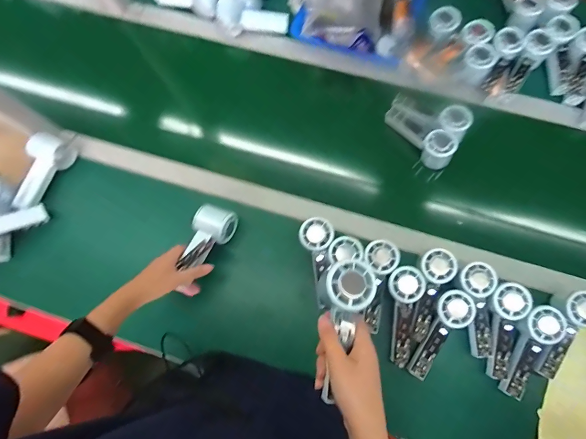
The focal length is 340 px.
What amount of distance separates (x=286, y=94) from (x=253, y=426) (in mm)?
954

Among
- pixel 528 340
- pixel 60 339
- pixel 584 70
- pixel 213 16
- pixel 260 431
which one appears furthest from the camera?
pixel 213 16

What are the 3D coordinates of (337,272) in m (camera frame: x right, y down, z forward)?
(0.051, 0.060, 0.382)

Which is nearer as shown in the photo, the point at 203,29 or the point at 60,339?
the point at 60,339

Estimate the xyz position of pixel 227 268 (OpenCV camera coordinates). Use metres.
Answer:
(-0.132, 0.102, 0.726)

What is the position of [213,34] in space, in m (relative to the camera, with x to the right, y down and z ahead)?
(-0.170, -0.407, 0.779)

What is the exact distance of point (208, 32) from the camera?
784 millimetres

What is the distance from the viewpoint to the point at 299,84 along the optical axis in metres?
1.07

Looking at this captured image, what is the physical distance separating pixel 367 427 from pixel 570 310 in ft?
1.29

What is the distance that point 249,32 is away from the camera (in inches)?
29.89

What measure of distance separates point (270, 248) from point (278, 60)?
62.2 cm

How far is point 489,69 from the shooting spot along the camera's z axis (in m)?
0.63

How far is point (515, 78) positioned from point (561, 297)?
0.42 metres

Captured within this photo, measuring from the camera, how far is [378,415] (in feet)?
1.10

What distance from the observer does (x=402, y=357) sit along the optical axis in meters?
0.53

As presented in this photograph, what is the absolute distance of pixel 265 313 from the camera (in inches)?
28.28

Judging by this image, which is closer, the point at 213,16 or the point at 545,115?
the point at 545,115

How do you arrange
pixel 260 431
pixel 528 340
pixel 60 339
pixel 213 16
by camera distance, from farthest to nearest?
1. pixel 213 16
2. pixel 528 340
3. pixel 60 339
4. pixel 260 431

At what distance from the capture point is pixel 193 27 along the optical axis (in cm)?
80.2

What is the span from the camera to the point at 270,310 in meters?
0.72

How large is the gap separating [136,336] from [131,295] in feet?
0.71

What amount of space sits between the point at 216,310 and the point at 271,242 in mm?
178

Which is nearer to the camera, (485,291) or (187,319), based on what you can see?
(485,291)
